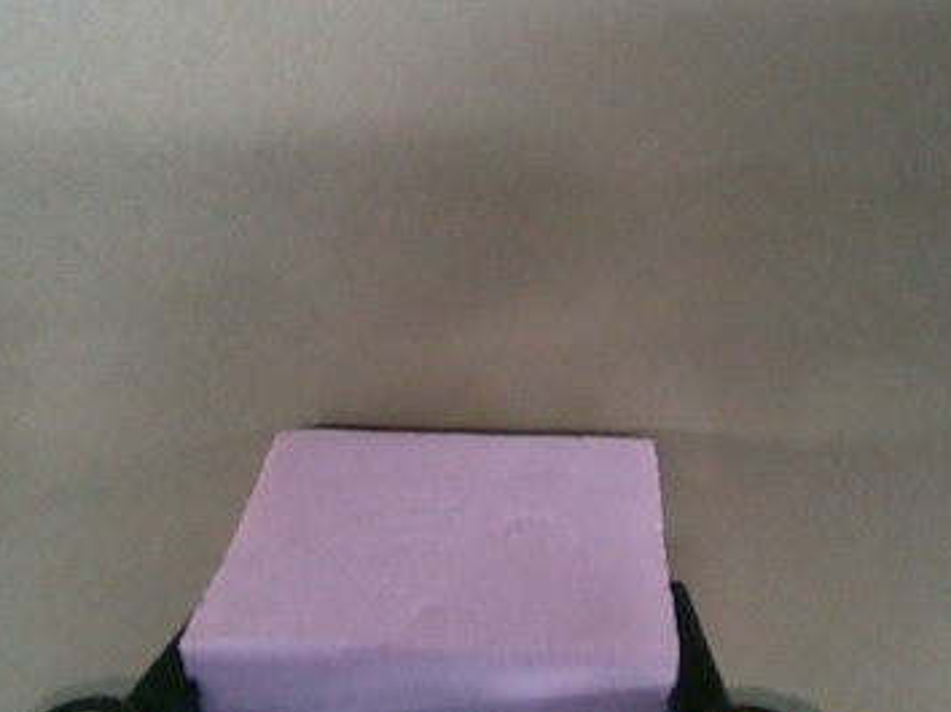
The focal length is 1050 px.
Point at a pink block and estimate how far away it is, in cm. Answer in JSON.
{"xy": [428, 648], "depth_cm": 12.0}
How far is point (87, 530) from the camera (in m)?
0.182
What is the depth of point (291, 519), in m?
0.144
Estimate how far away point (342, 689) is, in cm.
12.1
